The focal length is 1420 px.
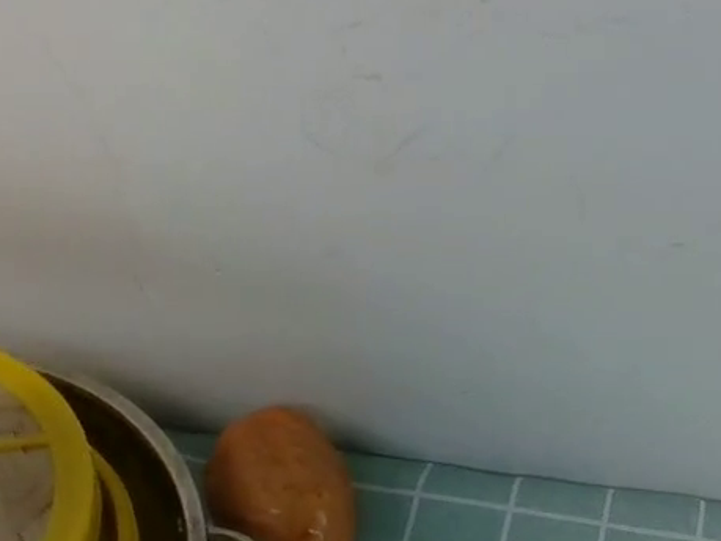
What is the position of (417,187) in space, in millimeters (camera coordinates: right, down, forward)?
(24, -36, 620)

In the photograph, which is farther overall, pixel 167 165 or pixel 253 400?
pixel 253 400

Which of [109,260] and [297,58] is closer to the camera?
[297,58]

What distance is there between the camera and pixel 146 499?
25.37 inches

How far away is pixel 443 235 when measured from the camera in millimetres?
635

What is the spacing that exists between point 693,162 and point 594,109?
47 mm

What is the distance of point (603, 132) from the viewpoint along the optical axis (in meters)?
0.574

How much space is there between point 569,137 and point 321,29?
0.351 ft

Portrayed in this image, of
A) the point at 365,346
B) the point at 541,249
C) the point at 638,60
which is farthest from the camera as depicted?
the point at 365,346

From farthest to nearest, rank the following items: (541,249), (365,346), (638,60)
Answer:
1. (365,346)
2. (541,249)
3. (638,60)

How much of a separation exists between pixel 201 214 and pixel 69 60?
0.288ft

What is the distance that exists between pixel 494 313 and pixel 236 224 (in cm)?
12.2

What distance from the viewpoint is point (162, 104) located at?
627 mm

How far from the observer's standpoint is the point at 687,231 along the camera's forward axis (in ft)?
1.957

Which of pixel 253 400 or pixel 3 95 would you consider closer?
pixel 3 95

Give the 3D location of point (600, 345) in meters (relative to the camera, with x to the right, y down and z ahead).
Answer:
(0.111, 0.035, 0.656)

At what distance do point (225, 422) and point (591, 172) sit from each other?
26.9 centimetres

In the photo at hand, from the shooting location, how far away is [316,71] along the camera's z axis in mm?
594

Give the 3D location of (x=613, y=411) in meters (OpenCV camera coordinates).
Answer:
(0.122, 0.069, 0.684)

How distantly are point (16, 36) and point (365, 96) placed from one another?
14.4cm

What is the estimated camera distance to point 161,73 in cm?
61.7

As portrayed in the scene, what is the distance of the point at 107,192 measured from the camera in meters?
0.672

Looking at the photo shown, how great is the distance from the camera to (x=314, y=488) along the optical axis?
665 mm
